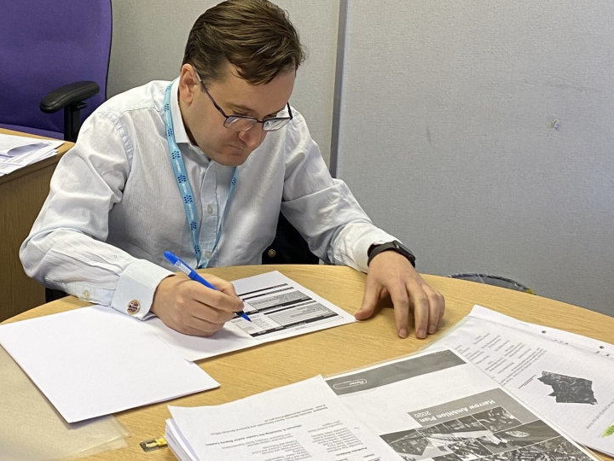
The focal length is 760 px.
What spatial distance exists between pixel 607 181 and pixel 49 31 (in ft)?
6.59

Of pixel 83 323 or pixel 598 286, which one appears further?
pixel 598 286

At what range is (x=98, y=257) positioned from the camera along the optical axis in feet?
4.14

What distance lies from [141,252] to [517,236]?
1.52m

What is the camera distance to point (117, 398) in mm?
967

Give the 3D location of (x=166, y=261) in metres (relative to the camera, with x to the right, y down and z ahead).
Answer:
(-0.28, 0.06, 1.51)

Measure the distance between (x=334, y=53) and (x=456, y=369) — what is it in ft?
5.99

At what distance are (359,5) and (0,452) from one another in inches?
82.0

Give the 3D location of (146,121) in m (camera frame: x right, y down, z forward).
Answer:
(-0.31, -0.21, 1.45)

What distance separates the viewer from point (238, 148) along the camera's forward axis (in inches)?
55.2

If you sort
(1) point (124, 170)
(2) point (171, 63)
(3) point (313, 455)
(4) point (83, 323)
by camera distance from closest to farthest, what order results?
(3) point (313, 455) → (4) point (83, 323) → (1) point (124, 170) → (2) point (171, 63)

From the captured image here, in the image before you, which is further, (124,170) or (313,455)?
(124,170)

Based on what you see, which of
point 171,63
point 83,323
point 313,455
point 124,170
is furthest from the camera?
point 171,63

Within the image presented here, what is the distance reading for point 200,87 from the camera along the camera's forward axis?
4.51ft

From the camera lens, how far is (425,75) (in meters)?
2.58

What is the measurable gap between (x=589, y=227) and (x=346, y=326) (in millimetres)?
1550

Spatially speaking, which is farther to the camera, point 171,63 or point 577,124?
point 171,63

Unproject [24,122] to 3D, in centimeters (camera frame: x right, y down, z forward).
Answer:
(-105, -40, 284)

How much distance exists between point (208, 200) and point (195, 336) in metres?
0.42

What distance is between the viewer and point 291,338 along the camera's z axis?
3.84 ft

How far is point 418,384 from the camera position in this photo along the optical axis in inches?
40.5

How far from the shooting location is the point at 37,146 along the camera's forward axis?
2.11 meters

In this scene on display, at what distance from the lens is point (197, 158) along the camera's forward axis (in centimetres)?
147
